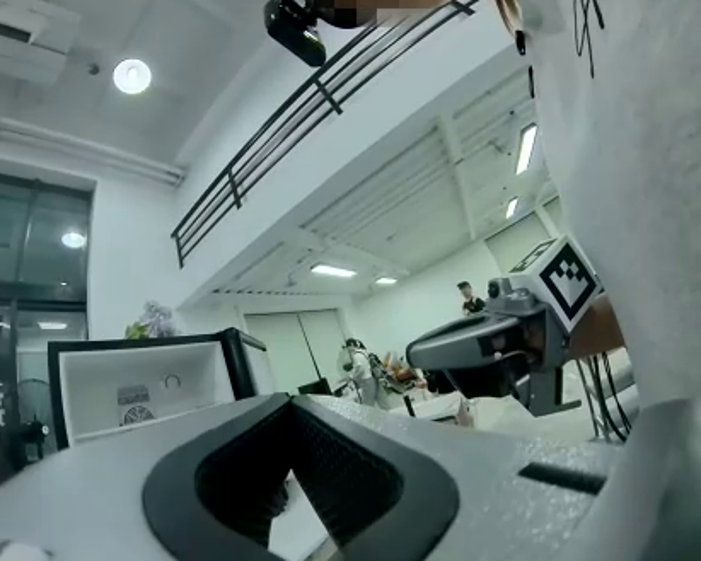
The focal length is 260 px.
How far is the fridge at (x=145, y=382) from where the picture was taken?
roughly 54.9 centimeters
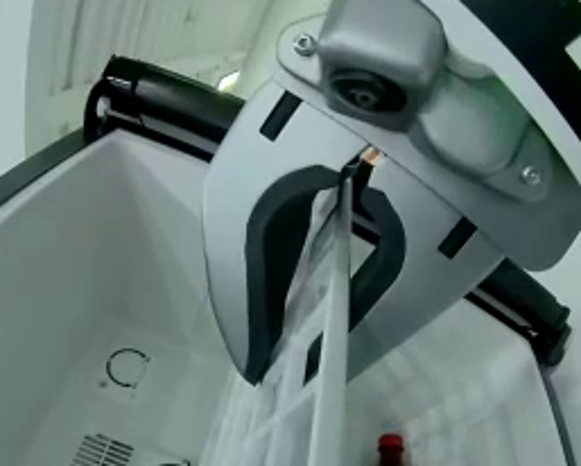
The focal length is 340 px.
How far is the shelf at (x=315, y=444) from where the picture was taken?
roughly 8.1 centimeters
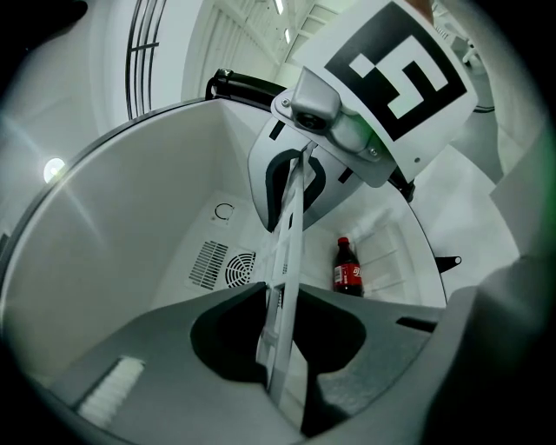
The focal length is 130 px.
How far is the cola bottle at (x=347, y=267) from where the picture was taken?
roughly 25.7 centimeters
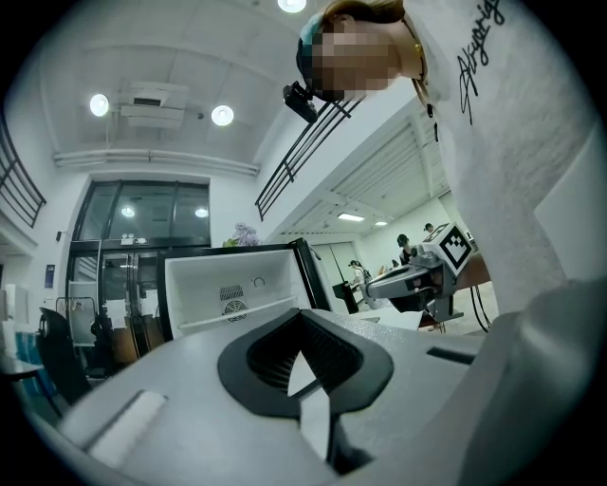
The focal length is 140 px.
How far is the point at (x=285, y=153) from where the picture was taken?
roughly 299.6 centimeters
